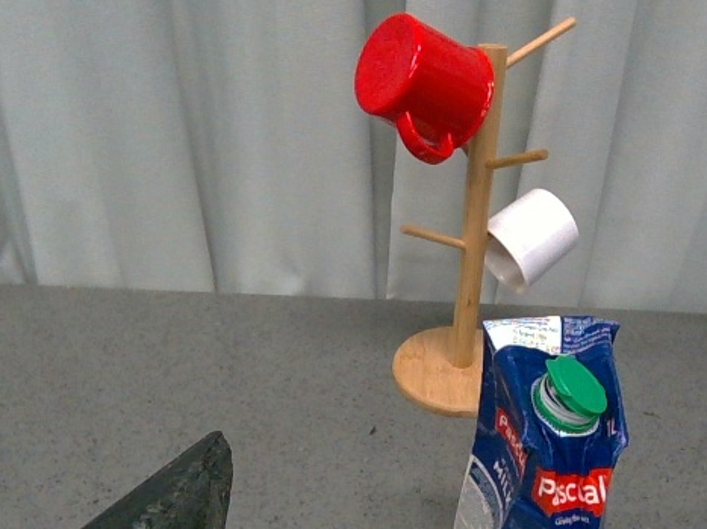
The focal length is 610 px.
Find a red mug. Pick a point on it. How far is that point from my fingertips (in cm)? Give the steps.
Where the fingertips would meet: at (484, 454), depth ~ 10.2 cm
Red mug: at (418, 79), depth ~ 37.4 cm
Forward = object depth - fingertip depth = 37.4 - 10.2 = 27.2 cm
Right of the fingertips ~ -1.3 cm
Down from the fingertips ~ -18.4 cm
Total distance = sqrt(forward**2 + right**2 + down**2) = sqrt(27.2**2 + (-1.3)**2 + (-18.4)**2) = 32.9 cm
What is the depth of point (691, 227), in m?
0.65
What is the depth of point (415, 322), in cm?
65.8
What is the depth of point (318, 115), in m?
0.58
